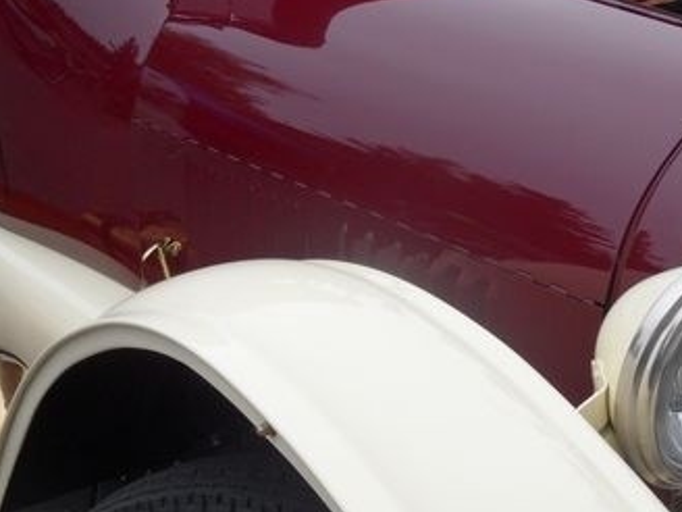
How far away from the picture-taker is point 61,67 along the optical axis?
7.35 ft

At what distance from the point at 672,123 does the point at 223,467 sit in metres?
0.73

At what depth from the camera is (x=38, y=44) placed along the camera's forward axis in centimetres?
227

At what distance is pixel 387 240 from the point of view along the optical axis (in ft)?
5.94

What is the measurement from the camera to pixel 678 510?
171 centimetres

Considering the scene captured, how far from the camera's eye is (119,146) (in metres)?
2.18

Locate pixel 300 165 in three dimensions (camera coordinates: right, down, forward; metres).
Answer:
(-0.06, -0.14, 1.91)

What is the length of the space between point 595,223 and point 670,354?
0.28 meters

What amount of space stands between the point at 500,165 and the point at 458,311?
0.23m

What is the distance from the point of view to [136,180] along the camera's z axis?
2.17m

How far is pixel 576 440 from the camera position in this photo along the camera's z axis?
136 cm

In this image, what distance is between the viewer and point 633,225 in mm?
1587

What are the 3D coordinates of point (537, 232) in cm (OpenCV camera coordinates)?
(26, -3, 165)

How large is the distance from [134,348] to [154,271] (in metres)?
0.53

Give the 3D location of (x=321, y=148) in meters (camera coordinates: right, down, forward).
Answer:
(-0.03, -0.16, 1.88)

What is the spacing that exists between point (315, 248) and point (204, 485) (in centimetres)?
48

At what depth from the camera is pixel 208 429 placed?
6.62ft
